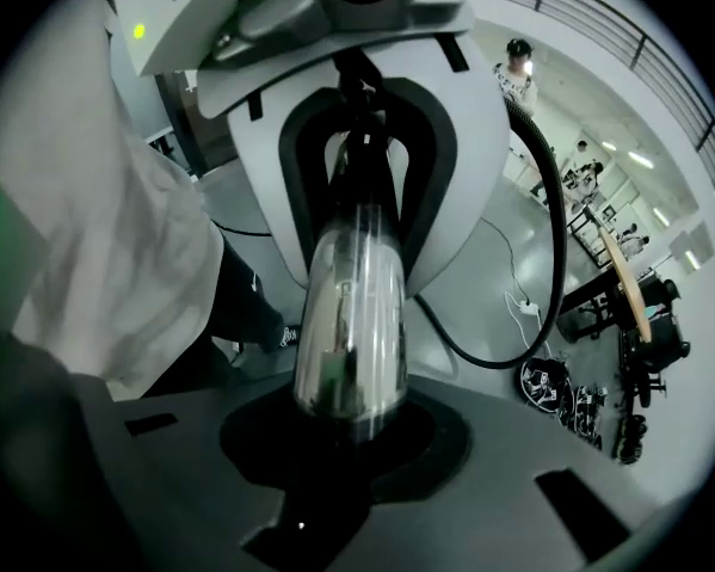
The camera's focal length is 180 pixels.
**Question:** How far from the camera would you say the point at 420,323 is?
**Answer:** Roughly 41.5in

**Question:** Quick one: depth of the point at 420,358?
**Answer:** Roughly 37.6in

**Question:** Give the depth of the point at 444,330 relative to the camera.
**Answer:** Roughly 41.2in

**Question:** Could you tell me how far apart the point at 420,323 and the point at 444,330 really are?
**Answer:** Roughly 6.4in

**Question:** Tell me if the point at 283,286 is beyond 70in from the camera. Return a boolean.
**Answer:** False

